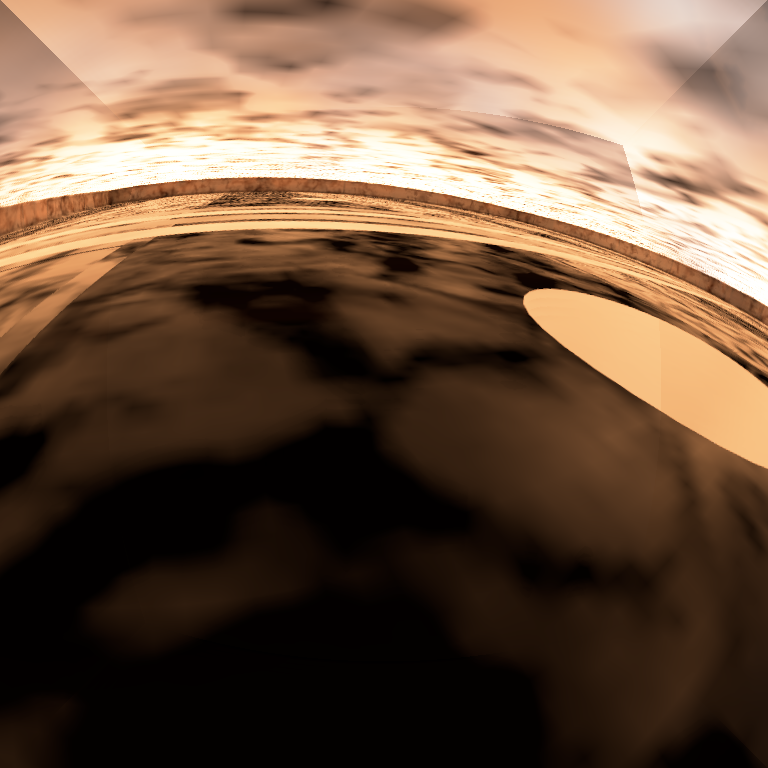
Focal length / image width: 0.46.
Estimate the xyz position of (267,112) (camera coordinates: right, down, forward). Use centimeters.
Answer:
(-5.6, -13.1, 12.8)

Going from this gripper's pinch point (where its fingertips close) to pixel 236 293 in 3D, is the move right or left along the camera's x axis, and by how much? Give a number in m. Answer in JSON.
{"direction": "left", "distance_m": 0.030}

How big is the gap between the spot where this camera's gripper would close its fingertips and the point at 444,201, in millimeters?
1574

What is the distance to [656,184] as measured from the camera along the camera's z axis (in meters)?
0.116

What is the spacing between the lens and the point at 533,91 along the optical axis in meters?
0.068

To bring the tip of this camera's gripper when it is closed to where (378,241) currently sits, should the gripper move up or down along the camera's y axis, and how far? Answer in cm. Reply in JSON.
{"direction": "up", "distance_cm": 4.3}

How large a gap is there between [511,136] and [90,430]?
7.07 inches

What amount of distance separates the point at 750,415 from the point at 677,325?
0.261ft

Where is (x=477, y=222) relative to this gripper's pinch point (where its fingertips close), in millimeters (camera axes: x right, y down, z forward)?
(134, -215, 311)

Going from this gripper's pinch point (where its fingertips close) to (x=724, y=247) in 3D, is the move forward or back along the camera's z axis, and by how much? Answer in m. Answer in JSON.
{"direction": "forward", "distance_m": 0.034}

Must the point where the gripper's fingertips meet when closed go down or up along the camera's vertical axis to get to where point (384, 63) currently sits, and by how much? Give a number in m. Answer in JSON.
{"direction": "up", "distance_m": 0.069}

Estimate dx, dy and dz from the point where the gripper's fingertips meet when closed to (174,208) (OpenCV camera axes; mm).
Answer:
(-243, -186, 175)

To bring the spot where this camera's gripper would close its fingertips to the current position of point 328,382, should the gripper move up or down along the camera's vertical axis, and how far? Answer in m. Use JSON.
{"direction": "down", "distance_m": 0.017}

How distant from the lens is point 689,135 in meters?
0.051

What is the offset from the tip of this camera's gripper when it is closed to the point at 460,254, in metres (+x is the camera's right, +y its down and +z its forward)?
(0.031, -0.037, -0.010)

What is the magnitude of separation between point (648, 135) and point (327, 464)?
122 millimetres

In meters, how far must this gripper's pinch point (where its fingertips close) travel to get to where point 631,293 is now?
0.135

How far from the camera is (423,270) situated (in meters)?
0.099

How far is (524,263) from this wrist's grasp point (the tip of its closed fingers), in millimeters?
77

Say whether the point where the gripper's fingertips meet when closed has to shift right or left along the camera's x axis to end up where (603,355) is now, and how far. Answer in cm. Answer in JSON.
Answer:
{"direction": "right", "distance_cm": 4.3}
